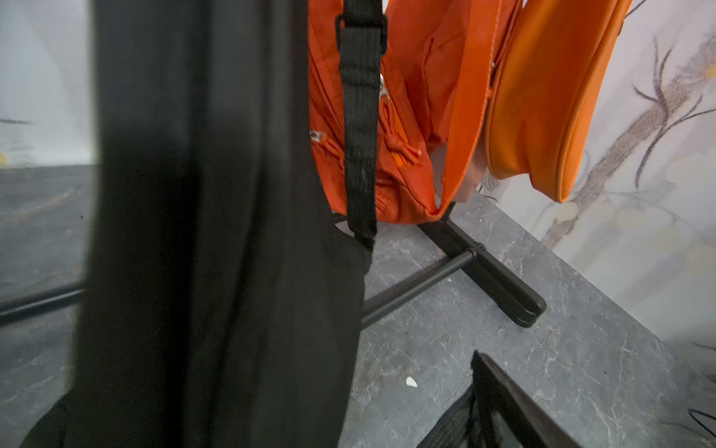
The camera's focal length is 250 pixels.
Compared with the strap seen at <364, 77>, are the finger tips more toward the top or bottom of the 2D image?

bottom

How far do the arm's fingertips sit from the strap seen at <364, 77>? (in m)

approx. 0.152 m

